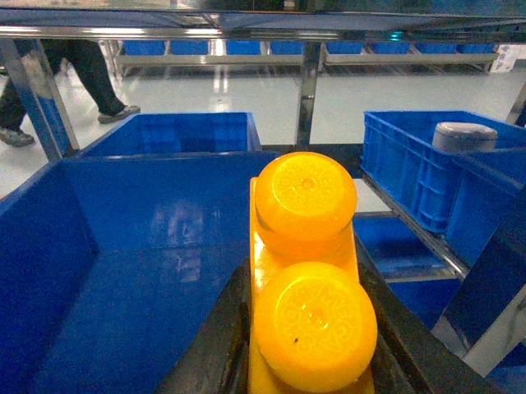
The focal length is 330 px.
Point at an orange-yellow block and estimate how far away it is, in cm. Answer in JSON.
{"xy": [313, 330], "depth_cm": 6.4}
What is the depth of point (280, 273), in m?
0.072
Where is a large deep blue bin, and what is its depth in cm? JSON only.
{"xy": [121, 250], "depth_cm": 56.5}
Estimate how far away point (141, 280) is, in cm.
50.9
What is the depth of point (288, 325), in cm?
6.5
